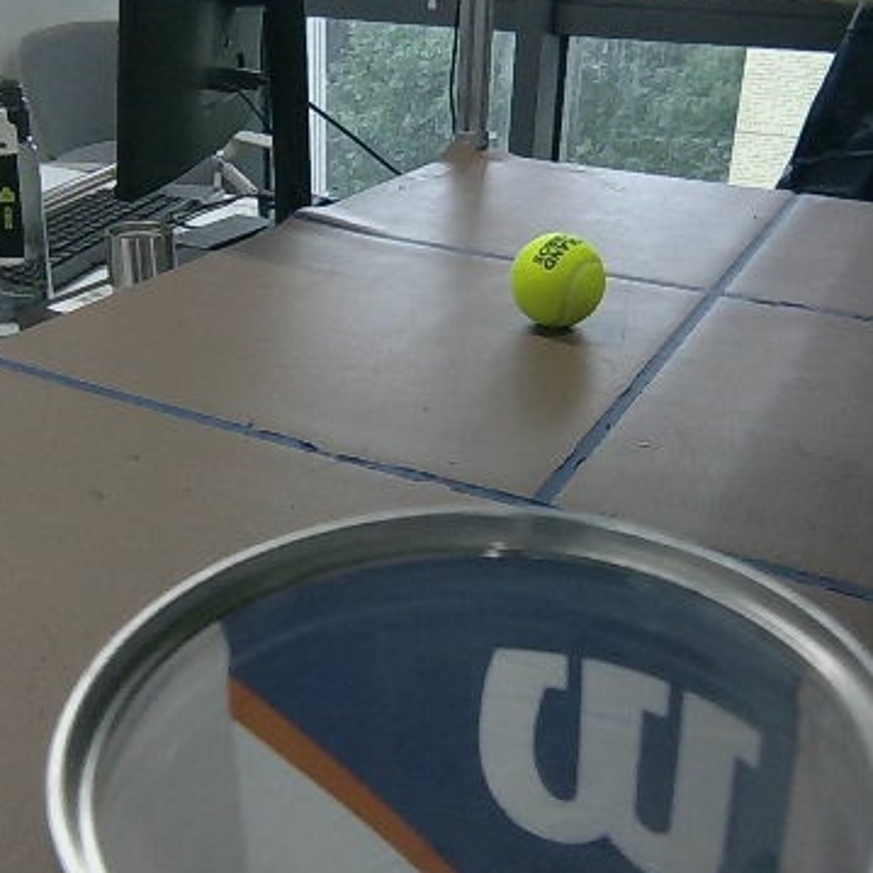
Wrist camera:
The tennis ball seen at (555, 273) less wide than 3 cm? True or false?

false

